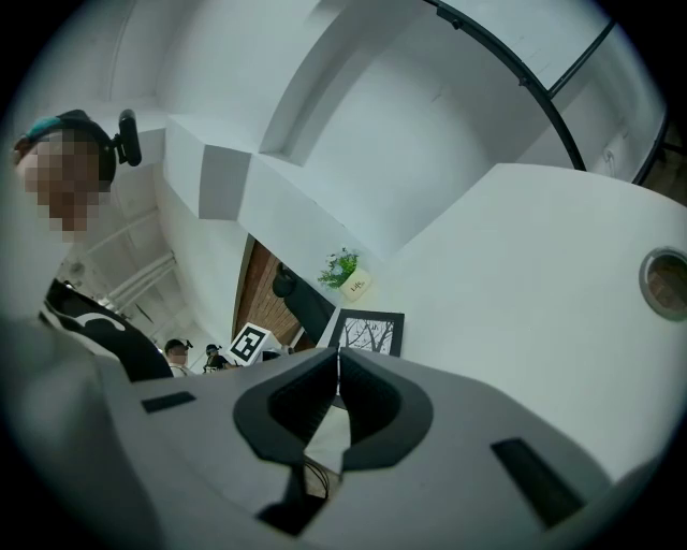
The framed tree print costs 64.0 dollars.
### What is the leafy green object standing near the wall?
It is a small potted plant.

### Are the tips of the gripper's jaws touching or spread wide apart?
The tips of the jaws are touching or nearly touching.

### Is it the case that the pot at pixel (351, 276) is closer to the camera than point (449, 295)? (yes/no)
no

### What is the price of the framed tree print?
64.0 dollars

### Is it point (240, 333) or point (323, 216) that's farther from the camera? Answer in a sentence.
Of point (240, 333) and point (323, 216), the more remote from the camera is point (323, 216).

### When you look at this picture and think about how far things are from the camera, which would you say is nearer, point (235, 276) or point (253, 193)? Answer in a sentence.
When point (235, 276) and point (253, 193) are compared by distance to the camera, the closer is point (253, 193).

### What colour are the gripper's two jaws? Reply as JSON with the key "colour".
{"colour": "black"}

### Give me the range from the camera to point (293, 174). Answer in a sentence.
Point (293, 174) has a depth from the camera of 0.612 m.

